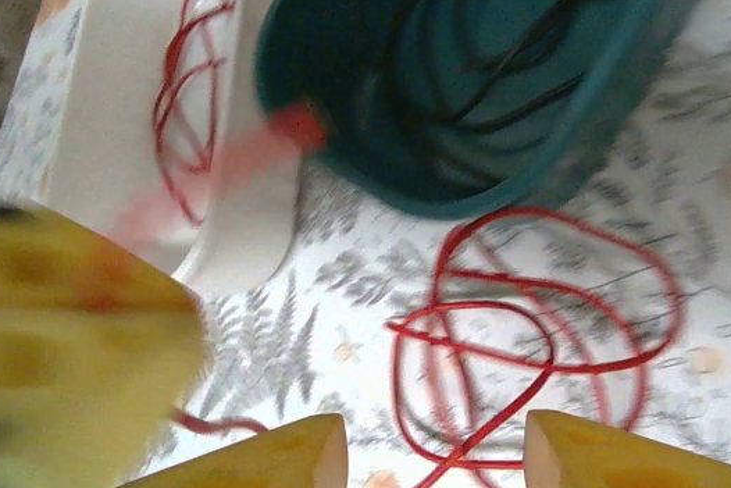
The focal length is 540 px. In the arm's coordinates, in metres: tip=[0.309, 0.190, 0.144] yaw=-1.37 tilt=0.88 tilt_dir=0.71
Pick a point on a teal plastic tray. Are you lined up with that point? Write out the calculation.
Teal plastic tray: pixel (316, 52)
Going straight down, the gripper lands at: (612, 416)
Error right in the image ≈ -0.113 m
Error up in the image ≈ 0.171 m
Image right, in the arm's axes = (cos(yaw), sin(yaw)) = (cos(-1.37), sin(-1.37)) = (0.199, -0.980)
Image up, in the arm's axes = (-sin(yaw), cos(yaw)) = (0.980, 0.199)
Move = error right × image right + error up × image up = -0.113 × (0.199, -0.980) + 0.171 × (0.980, 0.199) = (0.145, 0.145) m
Target = tip + move = (0.309, 0.190) + (0.145, 0.145) = (0.454, 0.335) m
Length of the move = √(0.145² + 0.145²) = 0.205 m
Lined up (within 0.02 m)? 0.205 ≥ 0.02, so no
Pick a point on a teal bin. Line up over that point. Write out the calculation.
Teal bin: pixel (402, 6)
Going straight down, the gripper lands at: (612, 416)
Error right in the image ≈ -0.083 m
Error up in the image ≈ 0.207 m
Image right, in the arm's axes = (cos(yaw), sin(yaw)) = (cos(-1.37), sin(-1.37)) = (0.199, -0.980)
Image up, in the arm's axes = (-sin(yaw), cos(yaw)) = (0.980, 0.199)
Move = error right × image right + error up × image up = -0.083 × (0.199, -0.980) + 0.207 × (0.980, 0.199) = (0.186, 0.123) m
Target = tip + move = (0.309, 0.190) + (0.186, 0.123) = (0.495, 0.313) m
Length of the move = √(0.186² + 0.123²) = 0.223 m
Lined up to begin with (within 0.02 m)? 0.223 ≥ 0.02, so no
